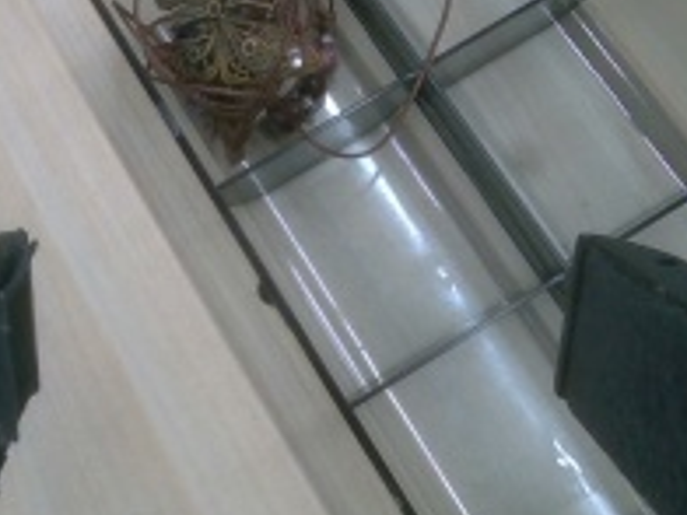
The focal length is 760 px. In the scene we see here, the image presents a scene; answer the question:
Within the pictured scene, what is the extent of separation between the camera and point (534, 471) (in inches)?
7.81

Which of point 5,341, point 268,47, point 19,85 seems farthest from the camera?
point 19,85

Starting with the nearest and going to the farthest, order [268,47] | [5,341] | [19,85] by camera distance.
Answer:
1. [5,341]
2. [268,47]
3. [19,85]

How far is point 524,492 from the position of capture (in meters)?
0.197

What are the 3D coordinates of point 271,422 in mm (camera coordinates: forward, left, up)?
(195, 19, -42)

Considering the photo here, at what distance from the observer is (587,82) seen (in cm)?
21.5

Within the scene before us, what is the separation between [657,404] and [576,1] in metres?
0.152

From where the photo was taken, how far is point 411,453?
19.7 centimetres

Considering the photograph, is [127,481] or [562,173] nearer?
[127,481]

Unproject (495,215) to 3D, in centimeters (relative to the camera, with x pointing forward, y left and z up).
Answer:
(20.7, -3.9, 1.1)

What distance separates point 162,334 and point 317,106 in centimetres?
7.3

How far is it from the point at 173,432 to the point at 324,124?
3.42 inches

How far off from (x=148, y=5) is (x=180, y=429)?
110mm

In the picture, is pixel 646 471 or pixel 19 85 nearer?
pixel 646 471

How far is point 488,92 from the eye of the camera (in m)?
0.212

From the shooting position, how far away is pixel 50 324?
194mm

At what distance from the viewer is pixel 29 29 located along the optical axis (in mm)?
208

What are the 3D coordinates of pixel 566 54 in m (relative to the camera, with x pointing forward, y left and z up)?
(0.216, -0.059, 0.056)

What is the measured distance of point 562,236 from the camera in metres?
0.207

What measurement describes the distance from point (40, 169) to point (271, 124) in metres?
0.066

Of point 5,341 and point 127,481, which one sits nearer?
point 5,341

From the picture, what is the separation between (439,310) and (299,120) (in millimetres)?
61

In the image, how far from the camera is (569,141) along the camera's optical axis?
0.212 m
